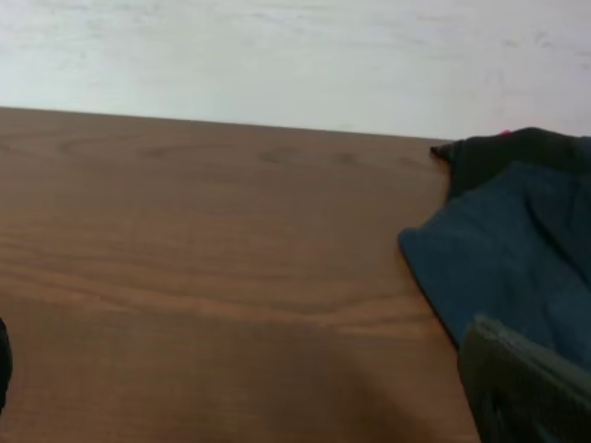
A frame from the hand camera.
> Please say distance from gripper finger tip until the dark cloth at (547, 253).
The gap between the jaw tips and the dark cloth at (547, 253) is about 14.5 inches.
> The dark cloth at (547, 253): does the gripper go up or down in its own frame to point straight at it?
In the end effector's frame, the vertical direction toward the dark cloth at (547, 253) is down.
